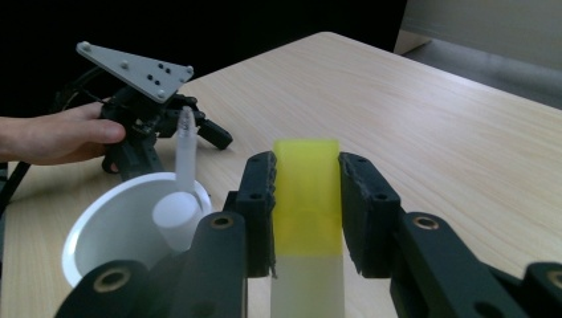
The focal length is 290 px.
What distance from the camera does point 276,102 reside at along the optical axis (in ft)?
1.432

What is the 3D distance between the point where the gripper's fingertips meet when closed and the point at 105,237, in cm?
15.7

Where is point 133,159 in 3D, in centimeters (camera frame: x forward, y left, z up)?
(25.5, 13.1, -0.1)

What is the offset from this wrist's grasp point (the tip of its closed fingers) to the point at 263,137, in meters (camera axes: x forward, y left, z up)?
(0.266, 0.032, 0.035)

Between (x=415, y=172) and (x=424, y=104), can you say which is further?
(x=424, y=104)

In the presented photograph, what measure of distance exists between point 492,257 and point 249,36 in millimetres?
859

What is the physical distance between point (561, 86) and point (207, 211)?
2016mm

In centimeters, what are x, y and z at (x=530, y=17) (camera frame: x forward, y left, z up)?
(125.2, -109.3, 61.5)

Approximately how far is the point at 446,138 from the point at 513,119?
0.314ft

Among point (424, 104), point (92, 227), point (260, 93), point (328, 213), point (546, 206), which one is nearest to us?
point (328, 213)

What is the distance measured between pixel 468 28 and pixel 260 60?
4.631 ft

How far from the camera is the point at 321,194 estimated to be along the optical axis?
0.097 m

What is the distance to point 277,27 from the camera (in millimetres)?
942

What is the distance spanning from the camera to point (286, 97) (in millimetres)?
444

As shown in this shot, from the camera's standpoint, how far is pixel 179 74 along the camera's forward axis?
0.268 m

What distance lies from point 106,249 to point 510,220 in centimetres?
32.9

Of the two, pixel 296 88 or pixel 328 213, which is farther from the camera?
pixel 296 88

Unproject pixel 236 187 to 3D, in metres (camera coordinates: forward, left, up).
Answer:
(0.317, 0.048, -0.032)

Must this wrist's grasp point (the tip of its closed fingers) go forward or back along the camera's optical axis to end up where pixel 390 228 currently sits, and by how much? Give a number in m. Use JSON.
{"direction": "back", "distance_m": 0.039}

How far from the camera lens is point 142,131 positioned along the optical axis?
27.3 cm

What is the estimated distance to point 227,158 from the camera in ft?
1.163

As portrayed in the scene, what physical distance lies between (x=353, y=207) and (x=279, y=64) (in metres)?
0.486

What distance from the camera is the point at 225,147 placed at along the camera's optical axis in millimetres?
362

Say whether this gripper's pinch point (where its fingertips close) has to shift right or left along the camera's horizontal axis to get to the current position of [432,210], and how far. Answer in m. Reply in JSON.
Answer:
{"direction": "right", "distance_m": 0.135}

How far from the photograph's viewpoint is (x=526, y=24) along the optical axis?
1.275 m

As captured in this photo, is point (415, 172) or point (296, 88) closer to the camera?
point (415, 172)

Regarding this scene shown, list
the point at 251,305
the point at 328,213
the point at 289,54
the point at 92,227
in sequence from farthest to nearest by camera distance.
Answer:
the point at 289,54 > the point at 251,305 > the point at 92,227 > the point at 328,213
